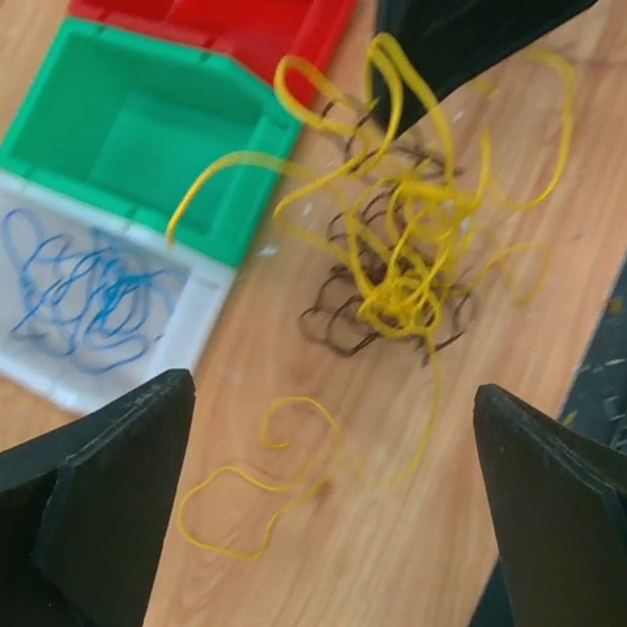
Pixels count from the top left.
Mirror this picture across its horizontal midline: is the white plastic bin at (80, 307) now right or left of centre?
left

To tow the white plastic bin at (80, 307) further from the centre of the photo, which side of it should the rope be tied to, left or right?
left

